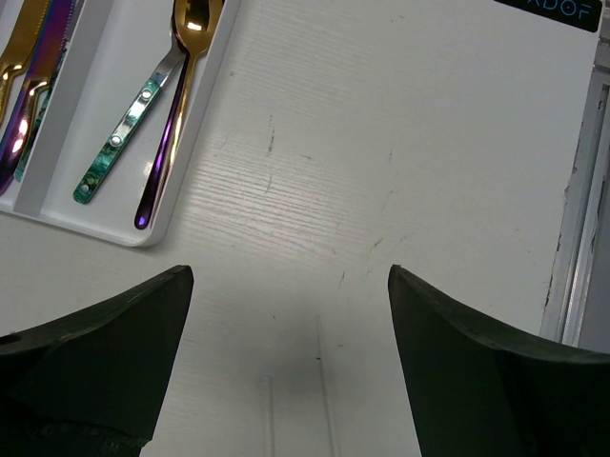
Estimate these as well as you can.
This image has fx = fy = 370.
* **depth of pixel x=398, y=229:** 328 mm
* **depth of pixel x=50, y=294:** 301 mm
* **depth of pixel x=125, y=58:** 314 mm
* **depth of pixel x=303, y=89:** 329 mm
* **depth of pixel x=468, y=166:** 337 mm
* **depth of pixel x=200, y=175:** 317 mm
